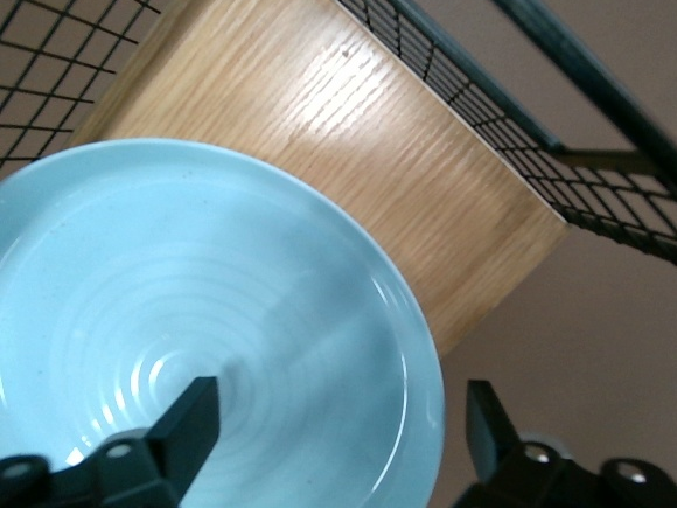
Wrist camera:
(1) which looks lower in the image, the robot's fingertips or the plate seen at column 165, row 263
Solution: the robot's fingertips
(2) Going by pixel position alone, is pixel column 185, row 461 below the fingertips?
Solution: yes
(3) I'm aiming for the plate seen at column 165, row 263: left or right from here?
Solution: left
